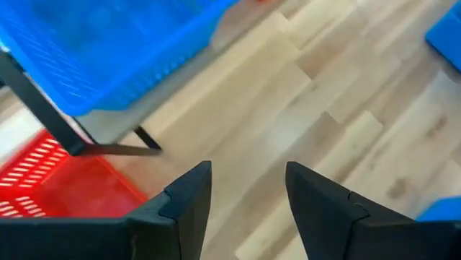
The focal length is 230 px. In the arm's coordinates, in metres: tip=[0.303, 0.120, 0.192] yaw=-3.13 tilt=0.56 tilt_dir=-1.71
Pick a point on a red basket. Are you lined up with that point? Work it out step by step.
Red basket: pixel (56, 184)
Going straight down, the gripper lands at: (225, 177)
Offset right in the picture ~ -0.213 m
Offset up in the picture ~ -0.011 m
Picture right, in the arm's axes = (cos(yaw), sin(yaw)) = (cos(-3.13), sin(-3.13)) = (-1.000, -0.012)
Picture up, in the arm's axes = (-sin(yaw), cos(yaw)) = (0.012, -1.000)
Move = offset right * picture right + offset up * picture up = -0.213 * (-1.000, -0.012) + (-0.011) * (0.012, -1.000) = (0.213, 0.014) m
Goal = tip + move = (0.303, 0.120) + (0.213, 0.014) = (0.516, 0.134) m
Distance to move = sqrt(0.213**2 + 0.014**2) = 0.213 m
Lined up (within 0.02 m)? 0.213 >= 0.02, so no
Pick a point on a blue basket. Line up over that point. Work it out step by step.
Blue basket: pixel (96, 48)
Going straight down, the gripper lands at: (225, 177)
Offset right in the picture ~ -0.107 m
Offset up in the picture ~ 0.092 m
Picture right, in the arm's axes = (cos(yaw), sin(yaw)) = (cos(-3.13), sin(-3.13)) = (-1.000, -0.012)
Picture up, in the arm's axes = (-sin(yaw), cos(yaw)) = (0.012, -1.000)
Move = offset right * picture right + offset up * picture up = -0.107 * (-1.000, -0.012) + 0.092 * (0.012, -1.000) = (0.108, -0.091) m
Goal = tip + move = (0.303, 0.120) + (0.108, -0.091) = (0.411, 0.029) m
Distance to move = sqrt(0.108**2 + (-0.091)**2) = 0.141 m
Already lined up (within 0.02 m)? 0.141 >= 0.02, so no
